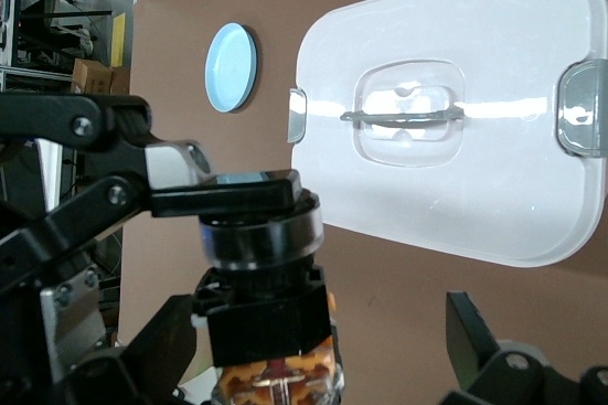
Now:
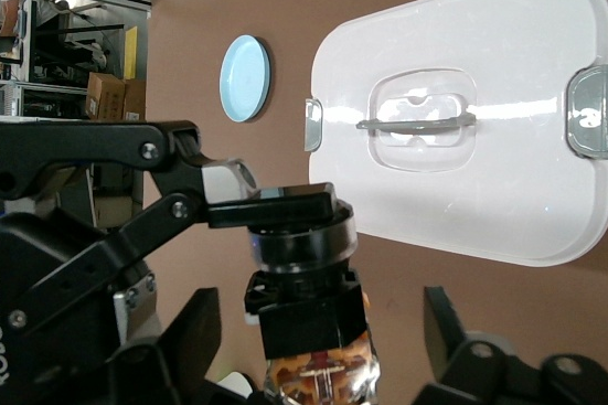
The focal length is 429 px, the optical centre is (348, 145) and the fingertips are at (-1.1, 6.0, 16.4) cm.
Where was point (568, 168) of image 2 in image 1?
[558, 166]
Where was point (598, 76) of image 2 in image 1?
[591, 71]
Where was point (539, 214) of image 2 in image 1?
[525, 213]
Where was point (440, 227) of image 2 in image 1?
[424, 225]
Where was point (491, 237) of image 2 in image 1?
[476, 236]
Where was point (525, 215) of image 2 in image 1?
[511, 214]
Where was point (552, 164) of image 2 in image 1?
[540, 162]
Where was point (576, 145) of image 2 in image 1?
[566, 142]
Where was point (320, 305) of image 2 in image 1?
[277, 307]
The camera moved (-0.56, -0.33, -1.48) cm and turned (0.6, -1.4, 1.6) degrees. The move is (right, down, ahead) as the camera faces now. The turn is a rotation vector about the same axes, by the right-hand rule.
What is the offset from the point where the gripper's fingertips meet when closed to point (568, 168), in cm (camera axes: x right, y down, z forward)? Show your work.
Match in image 1: (558, 166)
Lens distortion: small
With the camera's turn undone = (558, 166) rotated by (-0.6, 1.4, -1.6) degrees = (572, 165)
Shift in x = 572 - 568 = 4 px, too small to triangulate
Estimated depth ~ 31.1 cm
Right of the camera ~ 16.2 cm
Down from the camera ~ 1.7 cm
From the fingertips = (right, down, depth) - fingertips = (16.2, 1.7, 31.1) - (-1.1, 6.0, 16.4) = (17.3, -4.3, 14.7) cm
Between the fingers? no
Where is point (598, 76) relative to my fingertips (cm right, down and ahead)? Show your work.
Match in image 1: (591, 71)
Lens distortion: small
With the camera's turn undone = (591, 71) rotated by (-0.6, 1.4, -1.6) degrees = (602, 68)
Shift in y = 68 - 76 = -8 px, too small to triangulate
Estimated depth ~ 29.8 cm
Right of the camera ~ 17.6 cm
Down from the camera ~ -4.8 cm
From the fingertips = (right, down, depth) - fingertips = (17.6, -4.8, 29.8) - (-1.1, 6.0, 16.4) = (18.7, -10.8, 13.4) cm
Between the fingers? no
